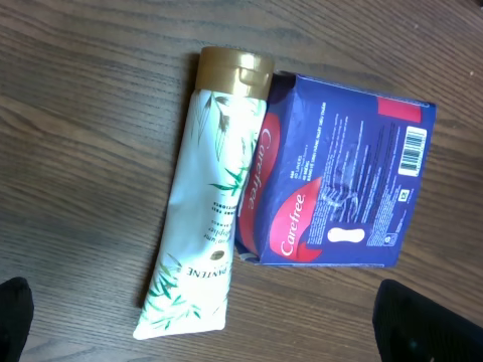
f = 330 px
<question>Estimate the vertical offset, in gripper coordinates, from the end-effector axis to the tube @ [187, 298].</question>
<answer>Down 0.101 m</answer>
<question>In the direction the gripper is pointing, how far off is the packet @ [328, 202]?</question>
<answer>0.112 m</answer>
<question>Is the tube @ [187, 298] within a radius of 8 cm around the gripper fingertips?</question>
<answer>No</answer>
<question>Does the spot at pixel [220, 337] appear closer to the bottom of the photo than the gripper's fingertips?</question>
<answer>Yes</answer>
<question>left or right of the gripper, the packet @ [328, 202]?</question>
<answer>Right</answer>
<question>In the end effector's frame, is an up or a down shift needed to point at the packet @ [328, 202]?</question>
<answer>Down</answer>
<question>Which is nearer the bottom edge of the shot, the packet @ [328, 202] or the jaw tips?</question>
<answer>The jaw tips</answer>
